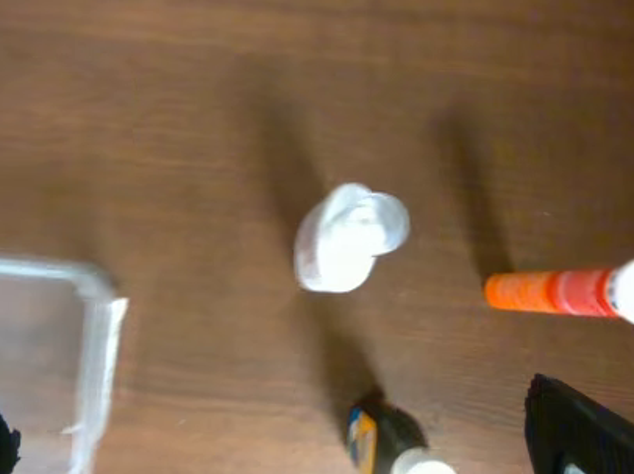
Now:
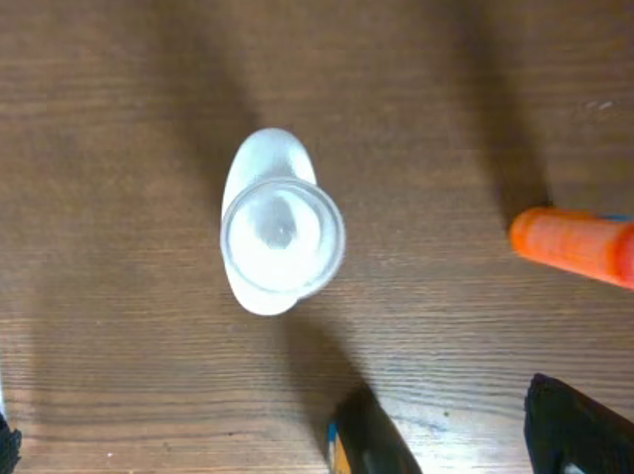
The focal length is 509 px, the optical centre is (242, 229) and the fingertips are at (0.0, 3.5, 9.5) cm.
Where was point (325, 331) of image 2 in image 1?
[354, 344]
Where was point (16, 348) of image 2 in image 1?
[127, 327]
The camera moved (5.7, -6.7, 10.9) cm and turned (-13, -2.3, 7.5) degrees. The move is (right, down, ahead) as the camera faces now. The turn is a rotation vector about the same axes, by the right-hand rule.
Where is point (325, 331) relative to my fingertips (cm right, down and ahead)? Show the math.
Same point in image 1: (354, 344)
Lens distortion: small
Without the rotation = (354, 344) rotated by (13, 2.3, -7.5) degrees = (379, 211)
Parallax in y = 211 - 331 = -120 px
Pixels from centre = 211 - 229 = -18 px
Depth = (focal length · move down - pixels from centre · move ahead) / parallax = (509 · (-6.7) - (-18) · 10.9) / (-120) = (-3410.3 - (-196.2)) / (-120) = -3214.1 / (-120) = 26.8 cm
Right of the camera = (x - centre x) · depth / focal length = (325 - 242) · 26.8 / 509 = 4.4 cm
Down from the camera = (y - centre y) · depth / focal length = (331 - 229) · 26.8 / 509 = 5.4 cm
From the fingertips = (right, down, depth) - fingertips = (4.4, 5.4, 26.8) - (0.0, 3.5, 9.5) = (4.4, 1.9, 17.3) cm
Would the fingertips close on that exact spot? no
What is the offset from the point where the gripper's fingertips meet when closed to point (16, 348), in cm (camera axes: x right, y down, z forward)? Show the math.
Same point in image 1: (127, 327)
Lens distortion: small
Without the rotation = (127, 327) rotated by (13, 2.3, -7.5) degrees = (156, 223)
Parallax in x = 156 - 16 = 140 px
Pixels from centre = 156 - 242 = -86 px
Depth = (focal length · move right - pixels from centre · move ahead) / parallax = (509 · 5.7 - (-86) · 10.9) / 140 = (2901.3 - (-937.4)) / 140 = 3838.7 / 140 = 27.4 cm
Right of the camera ≈ -12.3 cm
Down from the camera ≈ 6.5 cm
From the fingertips = (right, down, depth) - fingertips = (-12.3, 6.5, 27.4) - (0.0, 3.5, 9.5) = (-12.3, 3.0, 17.9) cm
Would the fingertips close on that exact spot? no
